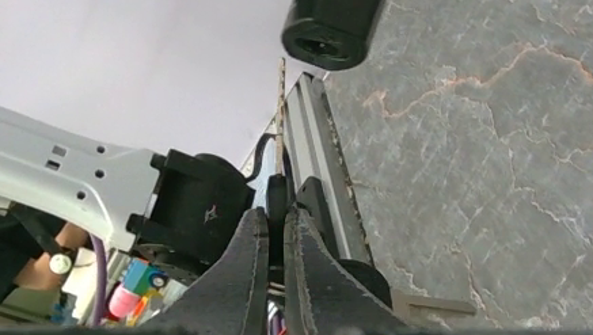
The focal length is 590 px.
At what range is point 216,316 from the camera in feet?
0.265

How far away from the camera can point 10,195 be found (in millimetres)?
384

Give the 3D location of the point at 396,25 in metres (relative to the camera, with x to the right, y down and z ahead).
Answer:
(0.091, -0.130, 0.534)

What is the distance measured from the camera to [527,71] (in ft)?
1.128

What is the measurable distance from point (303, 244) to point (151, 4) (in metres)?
0.594

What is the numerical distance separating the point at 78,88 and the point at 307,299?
67.1cm

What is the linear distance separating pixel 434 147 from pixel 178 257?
18.7cm

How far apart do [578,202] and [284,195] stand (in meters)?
0.185

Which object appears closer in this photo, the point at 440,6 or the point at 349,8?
the point at 349,8

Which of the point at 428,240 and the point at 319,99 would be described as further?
the point at 319,99

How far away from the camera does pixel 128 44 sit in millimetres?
672

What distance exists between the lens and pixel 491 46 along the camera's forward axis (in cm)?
38.5

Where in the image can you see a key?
(280,118)

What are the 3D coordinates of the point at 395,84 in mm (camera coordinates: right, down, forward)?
(82, -69, 486)

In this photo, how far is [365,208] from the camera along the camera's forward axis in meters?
0.450

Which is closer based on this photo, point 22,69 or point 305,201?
point 305,201

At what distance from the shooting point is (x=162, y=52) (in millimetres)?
683

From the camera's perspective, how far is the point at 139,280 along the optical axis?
0.909 m
